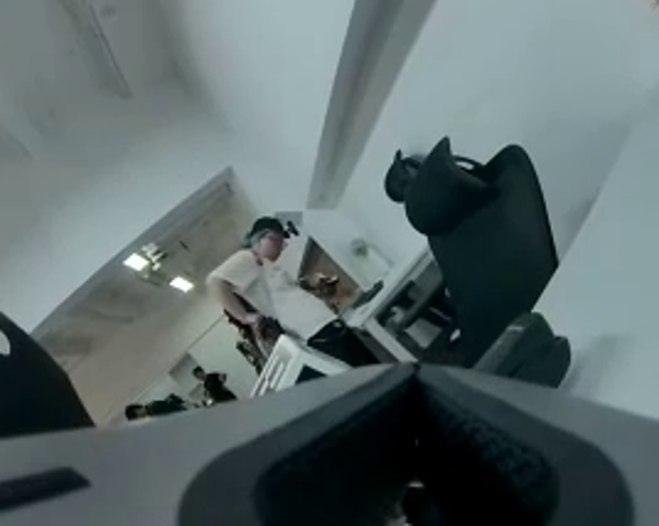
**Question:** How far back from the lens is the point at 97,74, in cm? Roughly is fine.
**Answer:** 246cm

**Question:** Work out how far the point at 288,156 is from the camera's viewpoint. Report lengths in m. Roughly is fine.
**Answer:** 2.10m

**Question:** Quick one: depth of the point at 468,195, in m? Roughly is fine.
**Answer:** 0.71m

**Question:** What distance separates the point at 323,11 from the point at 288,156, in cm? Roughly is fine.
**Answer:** 115cm

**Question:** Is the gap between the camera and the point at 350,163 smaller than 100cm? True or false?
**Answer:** false

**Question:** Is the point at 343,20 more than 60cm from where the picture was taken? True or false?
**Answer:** true

